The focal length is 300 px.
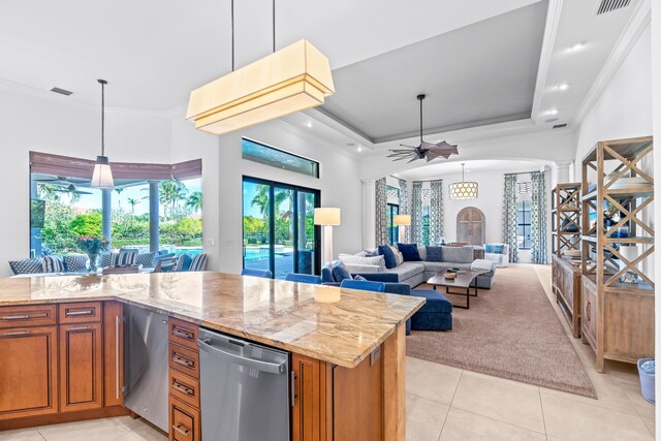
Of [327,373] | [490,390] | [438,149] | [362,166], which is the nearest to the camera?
[327,373]

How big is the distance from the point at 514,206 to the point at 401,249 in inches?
231

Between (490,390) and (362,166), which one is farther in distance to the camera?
(362,166)

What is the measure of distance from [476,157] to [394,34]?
5.02 m

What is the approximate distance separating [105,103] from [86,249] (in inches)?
98.8

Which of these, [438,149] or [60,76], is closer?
[60,76]

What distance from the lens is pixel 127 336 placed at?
216 centimetres

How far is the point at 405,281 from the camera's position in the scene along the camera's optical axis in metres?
5.90

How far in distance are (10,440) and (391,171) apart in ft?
25.3

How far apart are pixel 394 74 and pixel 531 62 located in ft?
5.85

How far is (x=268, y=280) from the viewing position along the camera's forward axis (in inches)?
108

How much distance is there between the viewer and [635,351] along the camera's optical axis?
259 centimetres

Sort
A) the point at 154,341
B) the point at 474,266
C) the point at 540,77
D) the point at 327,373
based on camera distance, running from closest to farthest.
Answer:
the point at 327,373 → the point at 154,341 → the point at 540,77 → the point at 474,266

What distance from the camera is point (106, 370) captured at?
2146mm

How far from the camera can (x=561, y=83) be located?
411cm

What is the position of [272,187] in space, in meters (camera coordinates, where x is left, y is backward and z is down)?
(1.12, -5.84, -0.63)

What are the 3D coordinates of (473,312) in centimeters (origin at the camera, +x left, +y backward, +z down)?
(-220, -468, 141)

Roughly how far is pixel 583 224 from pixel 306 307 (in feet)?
11.4

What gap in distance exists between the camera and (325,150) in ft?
23.7

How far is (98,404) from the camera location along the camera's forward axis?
7.01 feet

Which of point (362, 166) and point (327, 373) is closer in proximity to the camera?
point (327, 373)

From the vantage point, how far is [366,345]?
1251 mm

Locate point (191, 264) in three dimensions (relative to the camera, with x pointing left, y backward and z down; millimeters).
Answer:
(2172, -4758, 695)
